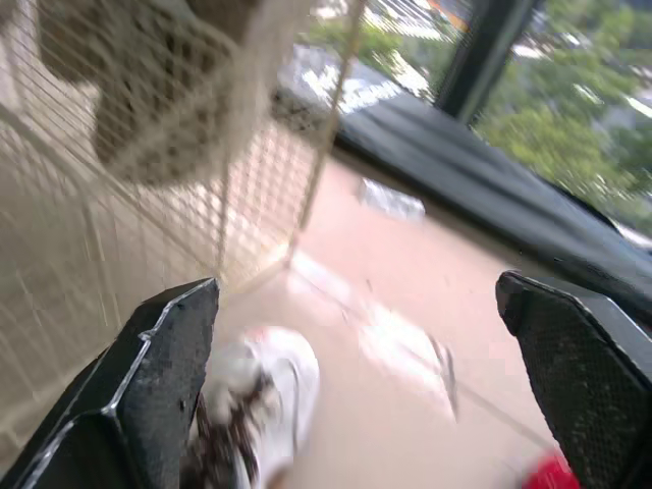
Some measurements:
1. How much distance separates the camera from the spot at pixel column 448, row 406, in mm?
about 291 mm
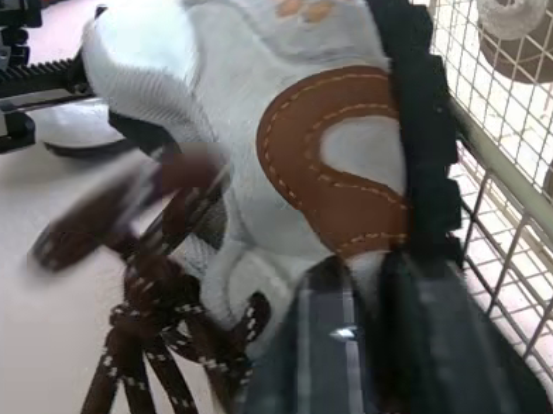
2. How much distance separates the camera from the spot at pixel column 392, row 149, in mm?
about 95 mm
